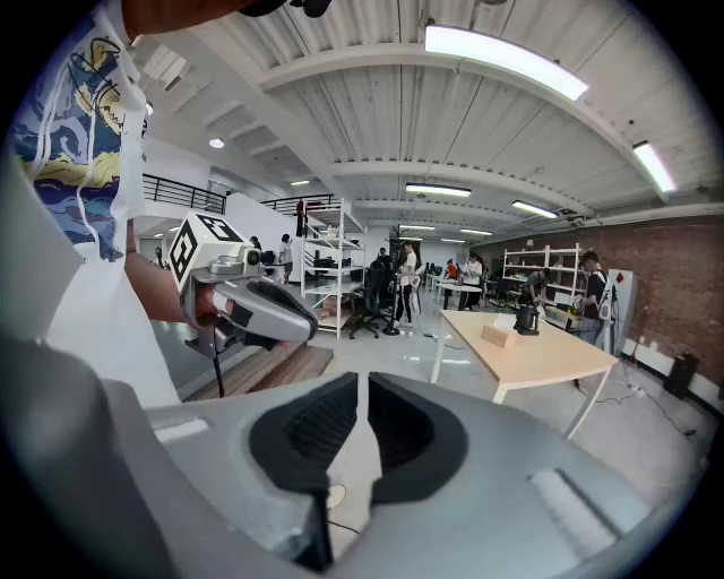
Estimate depth: point 401,299. A rough figure will do.
2.9 m
How far does the camera sit from point 387,293? A rough figure will do.
3.0 m
How far is point 387,293 away from point 397,355? A rough figure will do.
1.2 m
Depth of point 397,355 from the viewer? A rough figure will do.
2.1 m
